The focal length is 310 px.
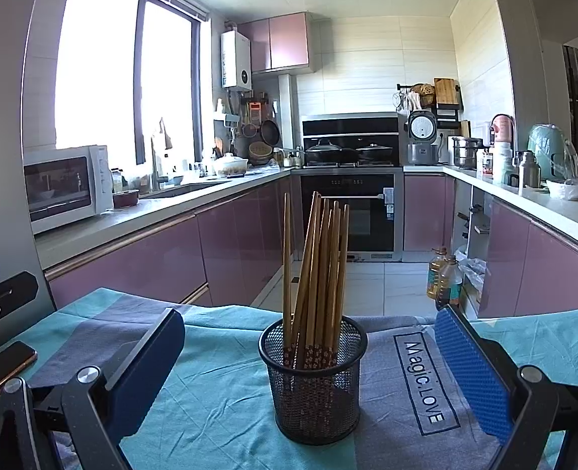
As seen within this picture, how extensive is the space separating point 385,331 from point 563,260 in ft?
2.080

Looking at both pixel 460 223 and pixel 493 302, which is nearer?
pixel 493 302

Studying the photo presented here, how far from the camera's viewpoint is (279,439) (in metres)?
0.247

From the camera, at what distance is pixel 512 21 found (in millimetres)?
1132

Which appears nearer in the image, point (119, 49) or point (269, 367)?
point (269, 367)

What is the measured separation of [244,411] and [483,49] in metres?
2.453

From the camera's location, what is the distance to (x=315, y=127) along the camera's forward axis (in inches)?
110.62

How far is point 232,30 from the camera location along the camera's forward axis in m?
2.349

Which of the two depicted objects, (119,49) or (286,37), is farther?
(286,37)

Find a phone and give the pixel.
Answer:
(2, 370)

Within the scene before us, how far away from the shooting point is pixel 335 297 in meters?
0.280

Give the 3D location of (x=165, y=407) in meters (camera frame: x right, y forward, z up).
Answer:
(-0.135, 0.276, -0.185)

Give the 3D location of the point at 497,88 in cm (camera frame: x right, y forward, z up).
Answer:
(135.1, 150.9, 95.1)

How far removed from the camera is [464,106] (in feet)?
7.649

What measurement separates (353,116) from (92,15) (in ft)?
7.584

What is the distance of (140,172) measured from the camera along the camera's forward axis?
155.0cm

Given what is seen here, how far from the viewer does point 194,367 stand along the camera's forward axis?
34.6 cm

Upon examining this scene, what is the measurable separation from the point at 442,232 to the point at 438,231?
38mm

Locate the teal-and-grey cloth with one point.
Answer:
(216, 451)

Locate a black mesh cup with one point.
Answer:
(312, 385)
